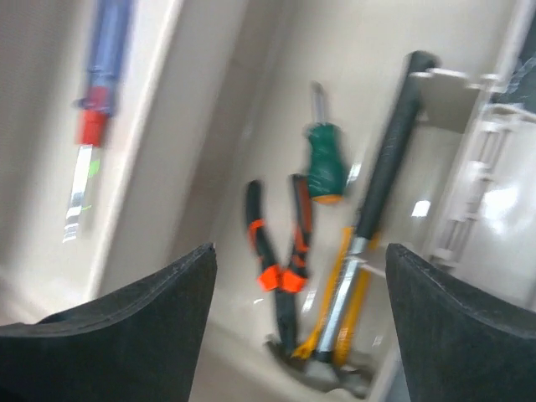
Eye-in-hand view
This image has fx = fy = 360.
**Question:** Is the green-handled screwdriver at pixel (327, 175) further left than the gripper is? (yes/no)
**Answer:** No.

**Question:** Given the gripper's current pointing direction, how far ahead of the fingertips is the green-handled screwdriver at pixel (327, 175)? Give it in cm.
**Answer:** 12.2

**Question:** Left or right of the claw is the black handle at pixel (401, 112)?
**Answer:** right

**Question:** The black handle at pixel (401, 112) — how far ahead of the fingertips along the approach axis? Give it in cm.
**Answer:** 13.5

